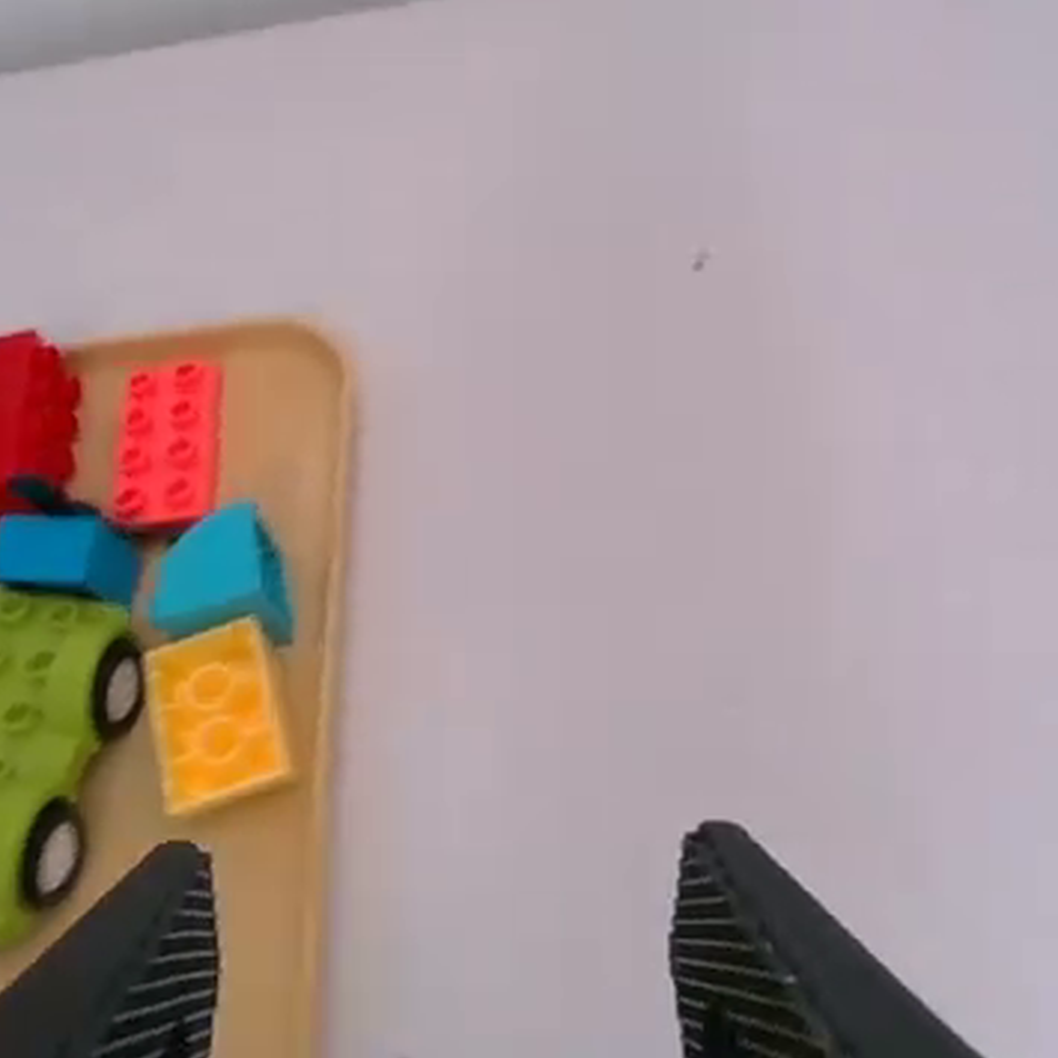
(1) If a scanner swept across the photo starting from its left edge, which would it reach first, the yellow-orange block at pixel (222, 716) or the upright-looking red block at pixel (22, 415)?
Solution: The upright-looking red block.
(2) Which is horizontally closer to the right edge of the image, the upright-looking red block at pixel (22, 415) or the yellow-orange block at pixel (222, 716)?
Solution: The yellow-orange block.
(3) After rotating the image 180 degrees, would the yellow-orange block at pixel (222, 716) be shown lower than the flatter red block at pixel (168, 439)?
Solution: No.
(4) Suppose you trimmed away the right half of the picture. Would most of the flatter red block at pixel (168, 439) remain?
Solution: Yes.
